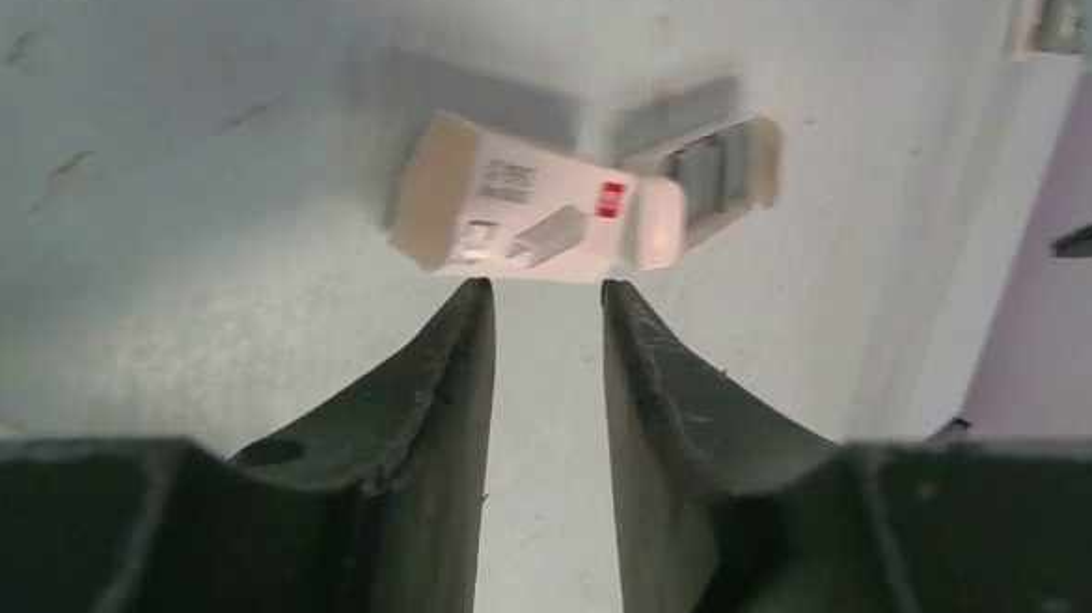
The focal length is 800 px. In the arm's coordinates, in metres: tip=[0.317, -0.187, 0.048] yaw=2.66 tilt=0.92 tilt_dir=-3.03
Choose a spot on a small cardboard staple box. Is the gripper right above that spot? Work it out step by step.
Small cardboard staple box: pixel (513, 209)
Spot straight below the gripper: (486, 265)
Gap right in the picture: about 0.007 m
Gap up in the picture: about 0.010 m
Picture right, in the arm's axes = (cos(yaw), sin(yaw)) = (cos(2.66), sin(2.66)) = (-0.886, 0.463)
Picture up, in the arm's axes = (-sin(yaw), cos(yaw)) = (-0.463, -0.886)
Move = gap right * picture right + gap up * picture up = 0.007 * (-0.886, 0.463) + 0.010 * (-0.463, -0.886) = (-0.011, -0.006) m
Target = tip + move = (0.317, -0.187) + (-0.011, -0.006) = (0.306, -0.193) m
Distance to move = sqrt((-0.011)^2 + (-0.006)^2) = 0.013 m
Lined up (within 0.02 m)? 0.013 < 0.02, so yes
